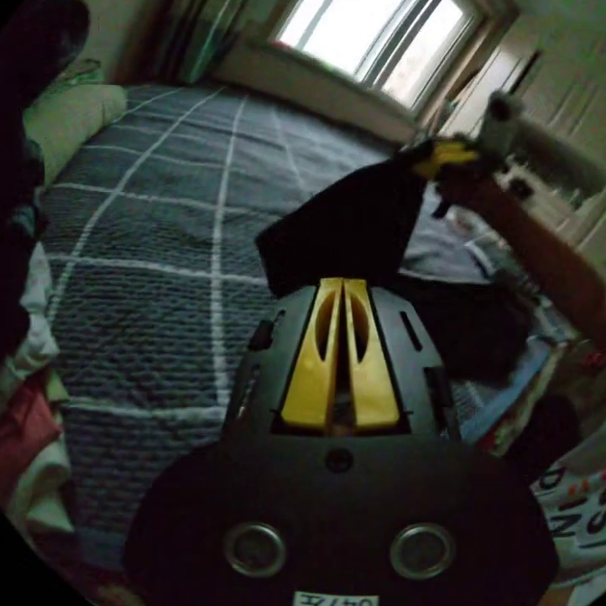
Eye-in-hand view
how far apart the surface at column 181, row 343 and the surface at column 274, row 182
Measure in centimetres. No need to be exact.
~69 centimetres
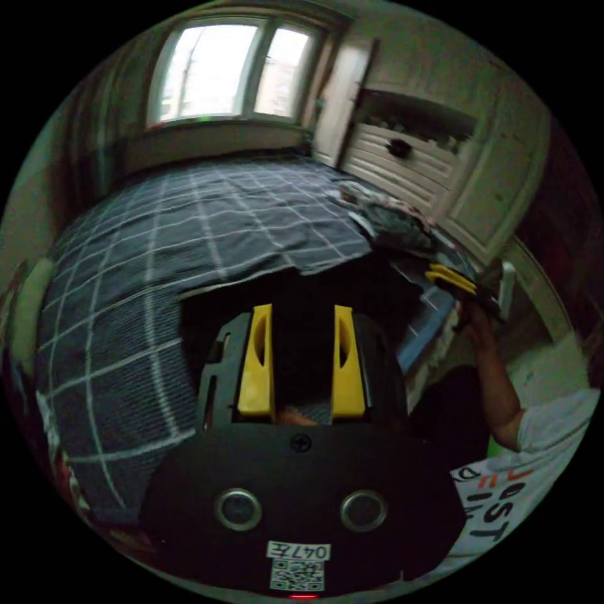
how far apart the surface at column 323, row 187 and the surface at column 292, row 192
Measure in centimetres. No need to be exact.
~44 centimetres
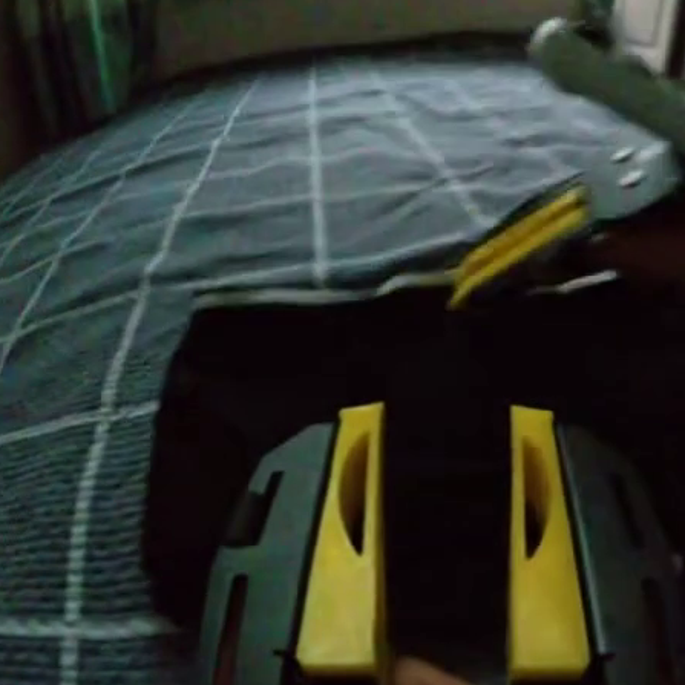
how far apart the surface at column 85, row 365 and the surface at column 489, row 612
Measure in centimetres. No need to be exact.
~61 centimetres
